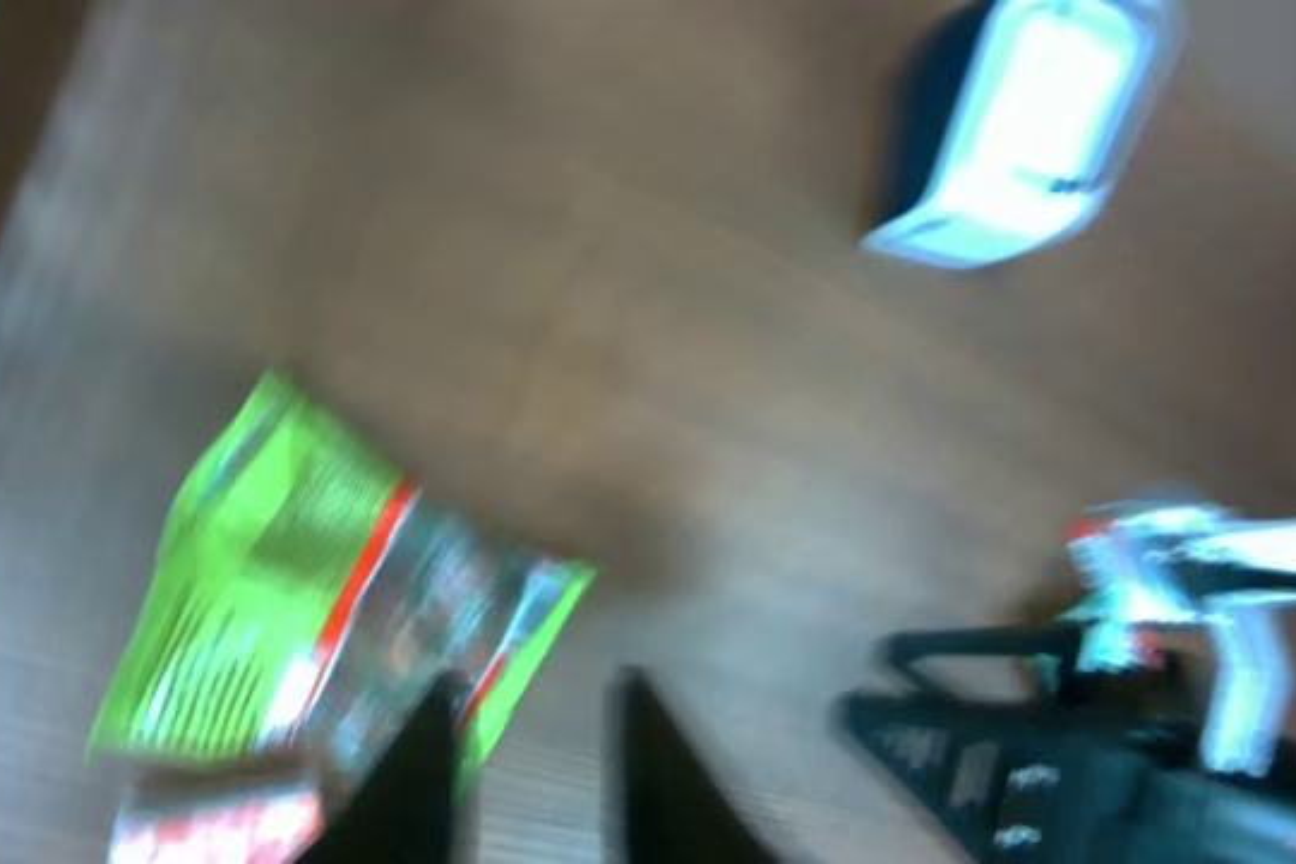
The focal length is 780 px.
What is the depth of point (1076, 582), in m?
0.493
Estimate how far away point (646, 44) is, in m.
0.372
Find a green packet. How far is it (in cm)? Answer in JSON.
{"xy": [332, 591], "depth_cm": 30.5}
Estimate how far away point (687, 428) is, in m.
0.390
